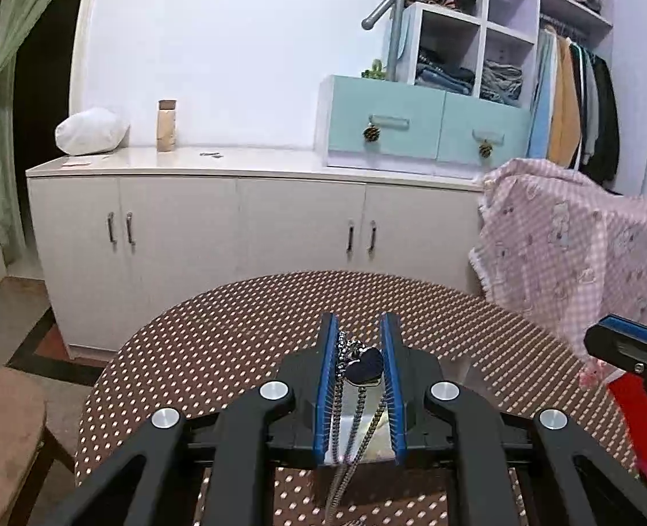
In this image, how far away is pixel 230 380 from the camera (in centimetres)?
33.2

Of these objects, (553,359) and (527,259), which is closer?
(553,359)

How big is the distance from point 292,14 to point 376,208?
0.855 metres

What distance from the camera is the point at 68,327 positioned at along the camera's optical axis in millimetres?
1105

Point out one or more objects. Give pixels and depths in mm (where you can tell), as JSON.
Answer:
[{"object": "silver chain necklace", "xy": [340, 478]}, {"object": "dark heart pendant", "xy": [366, 366], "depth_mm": 112}]

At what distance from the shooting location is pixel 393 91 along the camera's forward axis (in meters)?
0.986

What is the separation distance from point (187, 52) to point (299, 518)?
1477 mm

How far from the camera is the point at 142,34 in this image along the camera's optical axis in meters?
1.094

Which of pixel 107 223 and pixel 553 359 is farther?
pixel 107 223

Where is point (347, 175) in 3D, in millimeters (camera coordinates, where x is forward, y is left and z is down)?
(995, -67, -252)

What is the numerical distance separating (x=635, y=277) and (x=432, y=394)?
1069mm

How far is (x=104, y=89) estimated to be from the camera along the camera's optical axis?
3.834 feet

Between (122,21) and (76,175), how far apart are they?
75.2cm

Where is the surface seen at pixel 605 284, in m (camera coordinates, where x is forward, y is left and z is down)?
(0.704, -0.720, 0.071)

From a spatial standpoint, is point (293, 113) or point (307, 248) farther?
point (293, 113)

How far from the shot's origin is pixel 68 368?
1122mm

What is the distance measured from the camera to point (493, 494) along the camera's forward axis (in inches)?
1.85

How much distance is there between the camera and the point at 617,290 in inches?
28.30
